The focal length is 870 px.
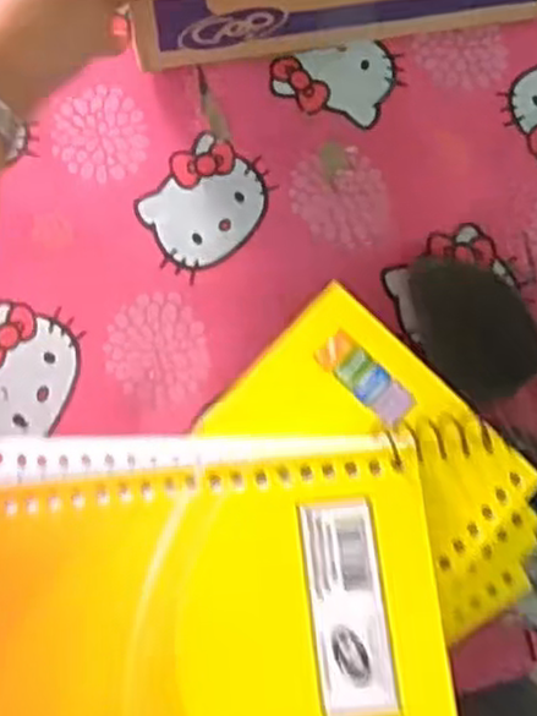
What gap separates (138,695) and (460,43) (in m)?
0.48

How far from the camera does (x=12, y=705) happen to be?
0.25m

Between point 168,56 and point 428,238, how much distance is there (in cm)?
20.5

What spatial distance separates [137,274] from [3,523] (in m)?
0.31

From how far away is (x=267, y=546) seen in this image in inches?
10.02

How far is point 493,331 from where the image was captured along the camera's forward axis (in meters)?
0.54

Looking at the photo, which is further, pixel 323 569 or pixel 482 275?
pixel 482 275

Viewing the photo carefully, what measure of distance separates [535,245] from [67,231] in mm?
300

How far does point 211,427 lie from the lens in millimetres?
265

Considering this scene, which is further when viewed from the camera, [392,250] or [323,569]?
[392,250]

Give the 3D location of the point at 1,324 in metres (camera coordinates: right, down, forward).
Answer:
(-0.165, -0.021, 0.538)

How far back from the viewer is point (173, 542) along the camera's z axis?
0.832ft

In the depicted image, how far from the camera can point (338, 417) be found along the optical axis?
26.6cm

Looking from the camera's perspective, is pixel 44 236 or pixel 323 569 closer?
pixel 323 569

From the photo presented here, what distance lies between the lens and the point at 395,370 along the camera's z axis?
10.52 inches

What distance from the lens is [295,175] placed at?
56.1 centimetres

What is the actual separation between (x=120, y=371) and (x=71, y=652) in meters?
0.30

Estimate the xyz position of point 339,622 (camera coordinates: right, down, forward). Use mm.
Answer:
(19, 68, 252)

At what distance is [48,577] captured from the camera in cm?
25.3

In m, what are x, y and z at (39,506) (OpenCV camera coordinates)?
(-0.065, 0.040, 0.255)

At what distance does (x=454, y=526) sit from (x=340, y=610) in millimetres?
40
